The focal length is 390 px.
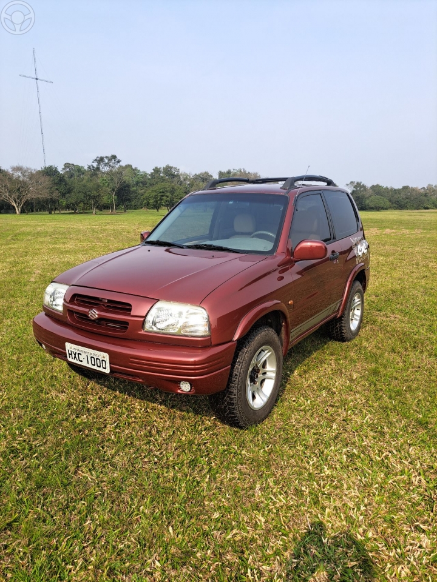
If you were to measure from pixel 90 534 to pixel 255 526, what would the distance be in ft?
2.99

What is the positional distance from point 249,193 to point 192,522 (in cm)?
284

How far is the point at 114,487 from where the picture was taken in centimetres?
247

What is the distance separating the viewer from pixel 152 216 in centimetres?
4844

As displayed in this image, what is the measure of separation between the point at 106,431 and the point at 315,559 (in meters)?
1.73

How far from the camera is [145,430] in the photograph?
304 cm

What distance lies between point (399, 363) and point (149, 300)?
3041 millimetres

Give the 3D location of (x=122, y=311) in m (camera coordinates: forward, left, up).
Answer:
(2.66, 0.66, -0.14)

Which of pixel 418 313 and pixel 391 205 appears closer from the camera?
pixel 418 313

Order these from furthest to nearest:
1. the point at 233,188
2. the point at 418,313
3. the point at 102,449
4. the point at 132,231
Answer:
the point at 132,231
the point at 418,313
the point at 233,188
the point at 102,449

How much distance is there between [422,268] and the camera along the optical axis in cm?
1030

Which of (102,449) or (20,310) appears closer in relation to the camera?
(102,449)

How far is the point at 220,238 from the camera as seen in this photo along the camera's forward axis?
145 inches

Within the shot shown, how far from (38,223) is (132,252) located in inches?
1219

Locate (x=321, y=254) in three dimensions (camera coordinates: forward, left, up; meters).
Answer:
(3.23, -0.85, 0.30)

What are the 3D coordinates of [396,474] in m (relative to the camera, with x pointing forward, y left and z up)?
(2.60, -1.18, -1.22)

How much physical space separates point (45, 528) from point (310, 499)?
1.55 m

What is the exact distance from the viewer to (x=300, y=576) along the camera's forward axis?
1.92 meters

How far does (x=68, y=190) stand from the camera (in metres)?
77.1

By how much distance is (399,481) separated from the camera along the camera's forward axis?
2.54 meters

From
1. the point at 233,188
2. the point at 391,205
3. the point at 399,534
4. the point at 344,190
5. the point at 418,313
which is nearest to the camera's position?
the point at 399,534

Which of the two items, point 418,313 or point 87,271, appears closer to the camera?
point 87,271

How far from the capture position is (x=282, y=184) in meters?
4.06
